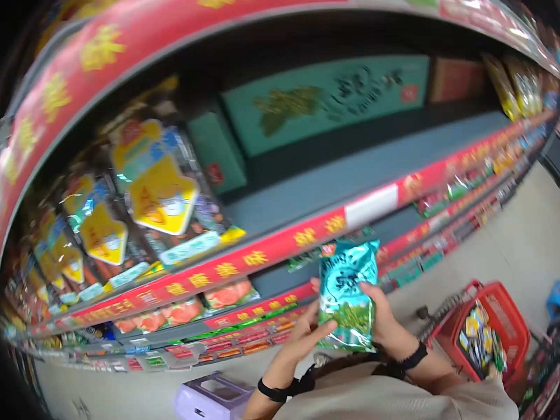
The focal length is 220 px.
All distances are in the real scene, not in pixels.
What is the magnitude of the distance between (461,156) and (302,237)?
0.296 m

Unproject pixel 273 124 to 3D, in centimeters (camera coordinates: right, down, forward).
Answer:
(-1.2, -12.6, 30.0)

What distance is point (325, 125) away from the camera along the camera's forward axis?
0.324 m

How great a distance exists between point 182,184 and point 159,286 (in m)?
0.152

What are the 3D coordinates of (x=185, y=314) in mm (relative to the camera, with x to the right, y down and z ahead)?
(-227, 242, 427)

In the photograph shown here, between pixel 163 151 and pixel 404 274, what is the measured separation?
1.213 metres

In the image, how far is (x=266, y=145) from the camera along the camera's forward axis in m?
0.322

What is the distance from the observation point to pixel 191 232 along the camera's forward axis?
0.739 ft

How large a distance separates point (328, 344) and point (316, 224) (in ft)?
0.666

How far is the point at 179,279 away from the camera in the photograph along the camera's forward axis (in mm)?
247

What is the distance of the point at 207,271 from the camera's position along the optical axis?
0.820 ft

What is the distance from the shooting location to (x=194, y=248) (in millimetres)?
232

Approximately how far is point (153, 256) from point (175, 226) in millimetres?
60

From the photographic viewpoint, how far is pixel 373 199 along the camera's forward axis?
0.822 feet

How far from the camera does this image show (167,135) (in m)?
0.183

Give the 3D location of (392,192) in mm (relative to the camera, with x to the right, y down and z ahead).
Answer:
(145, -23, 253)

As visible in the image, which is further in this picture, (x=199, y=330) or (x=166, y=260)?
(x=199, y=330)

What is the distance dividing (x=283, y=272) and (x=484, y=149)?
51.1 cm

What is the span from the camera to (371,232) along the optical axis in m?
0.460
